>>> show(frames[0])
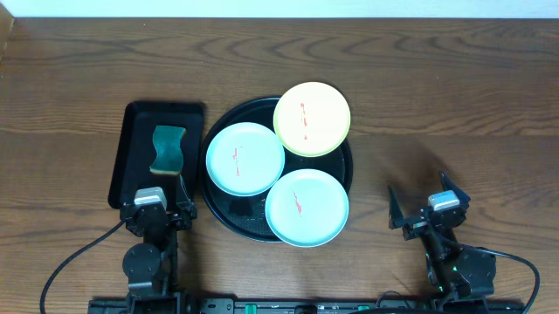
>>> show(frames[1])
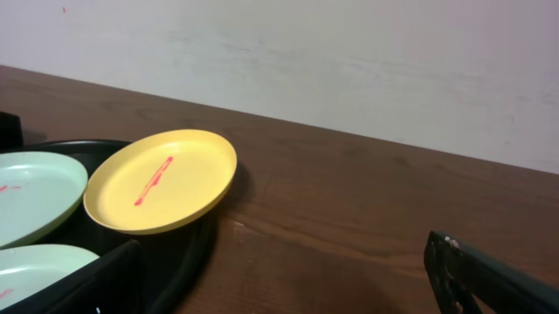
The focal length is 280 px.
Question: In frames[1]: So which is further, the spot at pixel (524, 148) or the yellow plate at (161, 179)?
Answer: the spot at pixel (524, 148)

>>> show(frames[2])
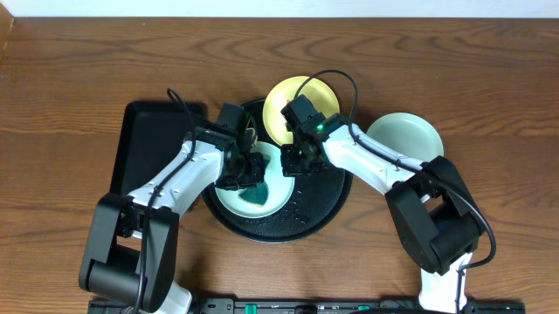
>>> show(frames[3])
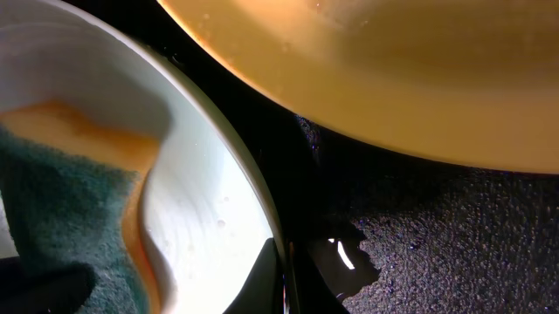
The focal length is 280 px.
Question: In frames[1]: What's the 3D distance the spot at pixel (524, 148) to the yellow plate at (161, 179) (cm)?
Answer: around 65.2 cm

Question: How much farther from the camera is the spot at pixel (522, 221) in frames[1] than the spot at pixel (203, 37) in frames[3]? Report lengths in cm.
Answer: 33.4 cm

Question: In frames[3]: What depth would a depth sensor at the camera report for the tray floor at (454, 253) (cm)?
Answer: around 9.1 cm

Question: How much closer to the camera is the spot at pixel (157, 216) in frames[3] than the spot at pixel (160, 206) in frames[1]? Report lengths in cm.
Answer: 20.6 cm

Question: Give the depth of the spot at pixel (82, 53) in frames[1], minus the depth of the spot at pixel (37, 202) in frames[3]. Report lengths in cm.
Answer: 58.7 cm

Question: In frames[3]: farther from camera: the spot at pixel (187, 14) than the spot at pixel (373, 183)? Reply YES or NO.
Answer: NO

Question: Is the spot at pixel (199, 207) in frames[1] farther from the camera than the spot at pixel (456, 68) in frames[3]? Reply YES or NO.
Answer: YES

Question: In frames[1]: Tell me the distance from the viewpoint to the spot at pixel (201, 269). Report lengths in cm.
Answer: around 28.3 cm

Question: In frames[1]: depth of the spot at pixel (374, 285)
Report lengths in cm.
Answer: around 28.8 cm

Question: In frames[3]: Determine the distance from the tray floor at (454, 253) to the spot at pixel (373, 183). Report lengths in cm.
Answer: around 3.5 cm

